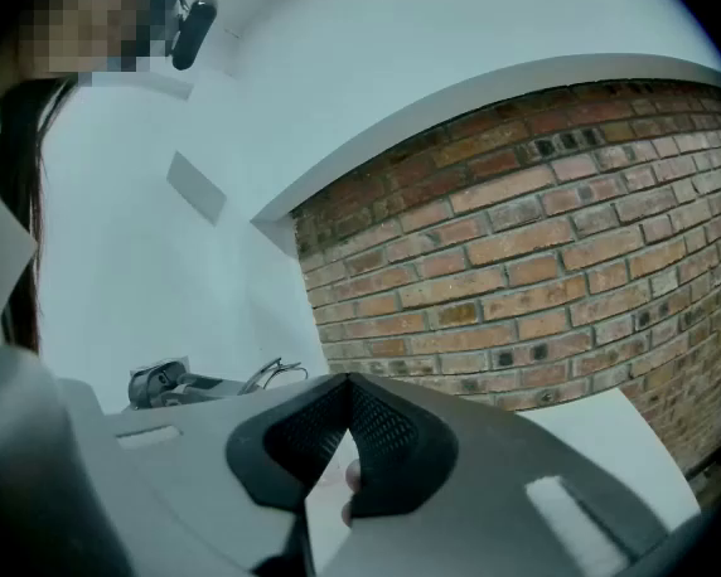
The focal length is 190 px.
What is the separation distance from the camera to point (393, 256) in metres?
0.45

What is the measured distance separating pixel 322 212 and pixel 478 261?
1.462 feet

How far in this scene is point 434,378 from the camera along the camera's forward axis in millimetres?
431

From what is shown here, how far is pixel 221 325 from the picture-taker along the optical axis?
0.41 meters

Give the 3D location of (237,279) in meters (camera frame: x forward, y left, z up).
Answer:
(0.465, 0.338, 0.024)

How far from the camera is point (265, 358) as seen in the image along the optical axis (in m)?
0.47

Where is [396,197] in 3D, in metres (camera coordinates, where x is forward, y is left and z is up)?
(0.432, -0.089, 0.223)

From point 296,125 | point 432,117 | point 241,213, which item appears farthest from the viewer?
point 241,213

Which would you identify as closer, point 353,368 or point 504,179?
point 504,179

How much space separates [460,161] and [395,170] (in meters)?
0.16

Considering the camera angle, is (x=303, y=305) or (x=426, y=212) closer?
(x=426, y=212)

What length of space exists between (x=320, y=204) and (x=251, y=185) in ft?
0.70

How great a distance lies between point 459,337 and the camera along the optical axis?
39.6 centimetres

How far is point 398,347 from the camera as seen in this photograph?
470 mm

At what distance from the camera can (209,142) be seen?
1.321 ft

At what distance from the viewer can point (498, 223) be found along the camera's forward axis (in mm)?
335

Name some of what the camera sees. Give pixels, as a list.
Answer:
- glasses (272,371)

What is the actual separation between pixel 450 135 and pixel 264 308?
660 mm
